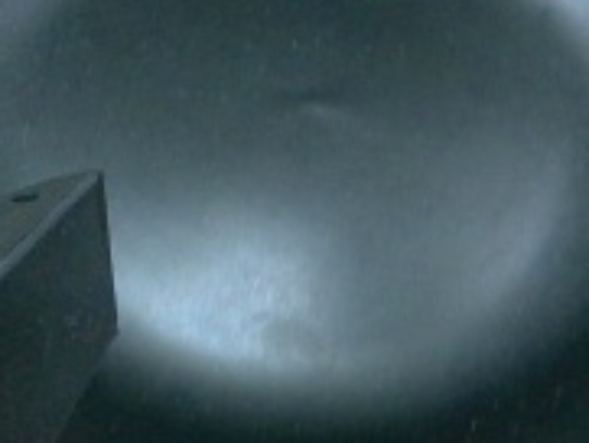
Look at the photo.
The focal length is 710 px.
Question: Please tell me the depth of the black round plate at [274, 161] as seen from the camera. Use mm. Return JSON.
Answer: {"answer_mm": 173}

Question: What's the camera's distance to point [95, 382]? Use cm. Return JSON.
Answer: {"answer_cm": 13.9}

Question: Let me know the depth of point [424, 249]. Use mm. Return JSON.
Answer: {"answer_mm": 163}

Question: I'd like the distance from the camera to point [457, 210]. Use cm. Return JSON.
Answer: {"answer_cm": 16.8}

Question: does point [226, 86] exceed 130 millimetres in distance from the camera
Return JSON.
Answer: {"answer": true}

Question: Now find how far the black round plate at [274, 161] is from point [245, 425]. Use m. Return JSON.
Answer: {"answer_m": 0.064}

